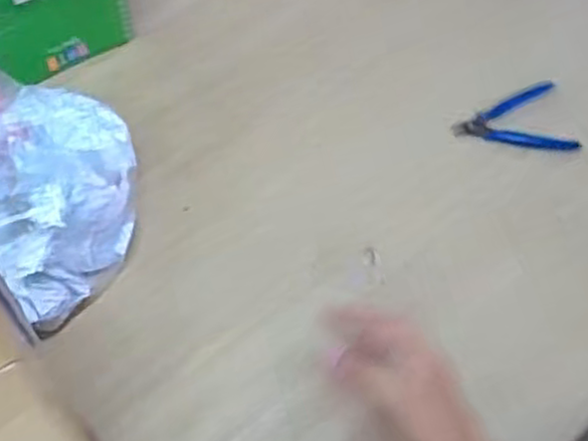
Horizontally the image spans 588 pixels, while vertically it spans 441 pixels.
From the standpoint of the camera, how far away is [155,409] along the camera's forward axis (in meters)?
0.584

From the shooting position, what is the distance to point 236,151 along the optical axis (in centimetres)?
72.0

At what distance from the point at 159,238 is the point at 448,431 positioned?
321mm

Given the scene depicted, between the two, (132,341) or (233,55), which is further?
(233,55)

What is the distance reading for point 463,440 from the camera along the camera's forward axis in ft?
1.499

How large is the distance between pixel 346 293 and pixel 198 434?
0.590 ft

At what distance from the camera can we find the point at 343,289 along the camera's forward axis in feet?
2.153

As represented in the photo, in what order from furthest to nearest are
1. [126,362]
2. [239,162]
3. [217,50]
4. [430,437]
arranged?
[217,50] → [239,162] → [126,362] → [430,437]

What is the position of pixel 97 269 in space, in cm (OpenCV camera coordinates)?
(-17.2, 4.2, 62.0)

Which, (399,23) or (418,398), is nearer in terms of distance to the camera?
(418,398)

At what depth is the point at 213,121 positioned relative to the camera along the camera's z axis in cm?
73.5

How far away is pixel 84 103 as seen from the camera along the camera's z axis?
650 mm

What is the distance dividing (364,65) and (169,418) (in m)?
0.421

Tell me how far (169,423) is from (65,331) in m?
0.118

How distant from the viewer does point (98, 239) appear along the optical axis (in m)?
0.617

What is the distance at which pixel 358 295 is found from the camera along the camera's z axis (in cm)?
65.4

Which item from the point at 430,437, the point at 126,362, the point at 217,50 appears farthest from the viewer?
the point at 217,50

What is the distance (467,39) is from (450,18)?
0.104 ft

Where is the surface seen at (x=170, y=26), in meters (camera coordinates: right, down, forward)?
(-0.140, -0.220, 0.798)

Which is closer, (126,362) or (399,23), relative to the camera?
(126,362)

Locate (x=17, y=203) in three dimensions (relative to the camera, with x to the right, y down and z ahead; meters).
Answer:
(-0.233, -0.014, 0.596)

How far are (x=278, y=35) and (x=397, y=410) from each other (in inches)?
18.93

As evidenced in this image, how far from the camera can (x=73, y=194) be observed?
0.597 m
